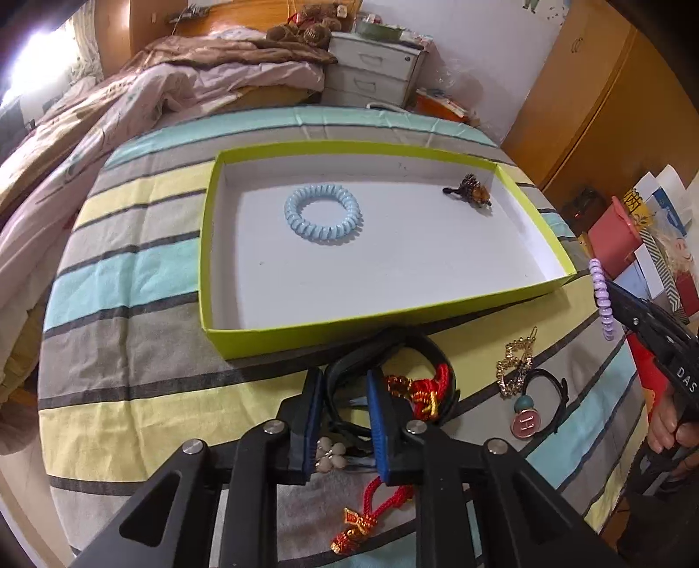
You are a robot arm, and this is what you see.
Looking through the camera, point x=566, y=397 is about 14.2cm away.
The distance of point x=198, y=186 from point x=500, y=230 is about 27.7cm.
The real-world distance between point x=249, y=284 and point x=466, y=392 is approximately 14.2cm.
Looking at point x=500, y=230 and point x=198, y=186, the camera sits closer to point x=198, y=186.
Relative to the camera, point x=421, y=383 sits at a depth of 12.8cm.
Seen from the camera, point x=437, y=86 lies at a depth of 104.8cm.
